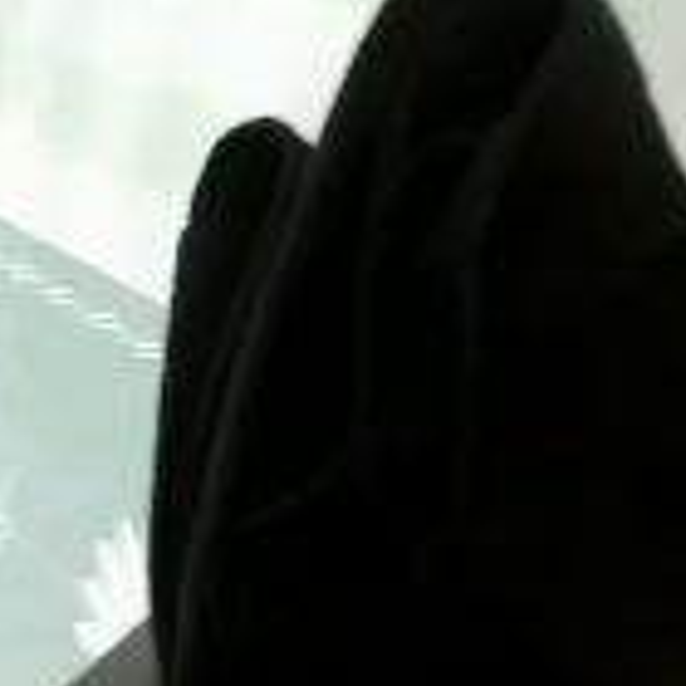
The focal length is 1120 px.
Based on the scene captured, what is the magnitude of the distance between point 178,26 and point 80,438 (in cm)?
17.5

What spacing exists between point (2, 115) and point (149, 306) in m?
0.137

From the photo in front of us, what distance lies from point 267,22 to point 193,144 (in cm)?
5.3

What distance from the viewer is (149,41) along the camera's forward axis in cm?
41.6

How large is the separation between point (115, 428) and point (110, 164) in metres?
0.106

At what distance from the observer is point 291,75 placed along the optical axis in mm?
367

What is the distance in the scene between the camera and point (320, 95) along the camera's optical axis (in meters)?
0.359

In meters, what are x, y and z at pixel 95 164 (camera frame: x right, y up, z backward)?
(-0.099, 0.072, -0.447)

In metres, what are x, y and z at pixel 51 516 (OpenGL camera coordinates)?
(-0.130, -0.078, -0.490)

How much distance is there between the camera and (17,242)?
49.9 cm

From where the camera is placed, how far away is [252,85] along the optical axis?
0.379 meters

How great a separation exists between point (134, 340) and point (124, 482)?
0.059 metres

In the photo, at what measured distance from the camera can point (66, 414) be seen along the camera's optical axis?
0.477 meters

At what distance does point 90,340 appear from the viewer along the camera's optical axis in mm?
459

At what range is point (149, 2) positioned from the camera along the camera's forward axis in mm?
416

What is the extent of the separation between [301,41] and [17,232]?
0.639 feet

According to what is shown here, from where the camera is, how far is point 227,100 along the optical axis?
15.30 inches

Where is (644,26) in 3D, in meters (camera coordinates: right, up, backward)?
(0.071, 0.075, -0.284)
